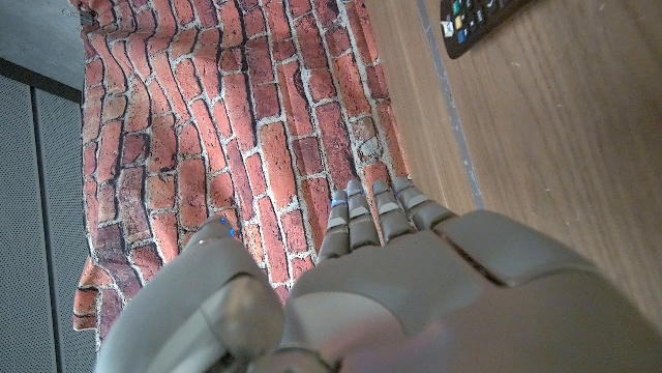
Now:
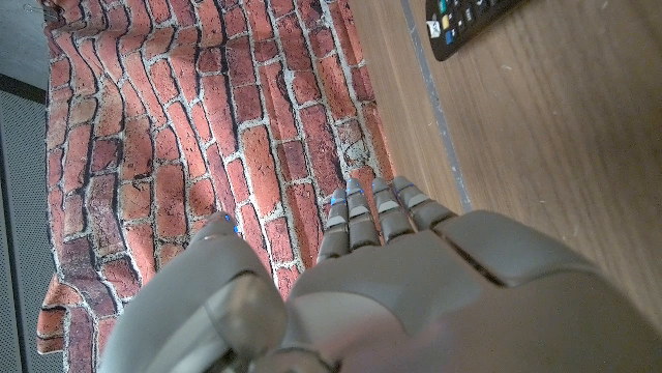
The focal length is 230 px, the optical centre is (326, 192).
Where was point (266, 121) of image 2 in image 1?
[283, 118]
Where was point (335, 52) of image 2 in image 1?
[351, 51]
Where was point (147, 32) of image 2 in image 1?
[172, 34]
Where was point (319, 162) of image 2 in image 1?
[333, 157]
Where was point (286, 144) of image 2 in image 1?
[301, 140]
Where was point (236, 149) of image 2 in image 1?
[254, 144]
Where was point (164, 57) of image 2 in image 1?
[189, 57]
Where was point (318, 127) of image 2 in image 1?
[332, 124]
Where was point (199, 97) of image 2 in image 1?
[220, 95]
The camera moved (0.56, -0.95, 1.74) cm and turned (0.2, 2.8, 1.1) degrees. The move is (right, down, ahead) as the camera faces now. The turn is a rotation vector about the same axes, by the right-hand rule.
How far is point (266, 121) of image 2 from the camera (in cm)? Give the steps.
Same point in image 1: (283, 118)
Lens distortion: small
With the camera's turn undone = (283, 118) rotated by (-0.2, -2.8, -1.1) degrees = (270, 119)
Shift in x = 270 - 266 = 4 px, too small to triangulate
Depth by eye ~ 51.2 cm
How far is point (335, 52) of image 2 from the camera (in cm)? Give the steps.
Same point in image 1: (351, 51)
Lens distortion: small, but non-square pixels can throw off triangulation
Depth by eye ~ 56.3 cm
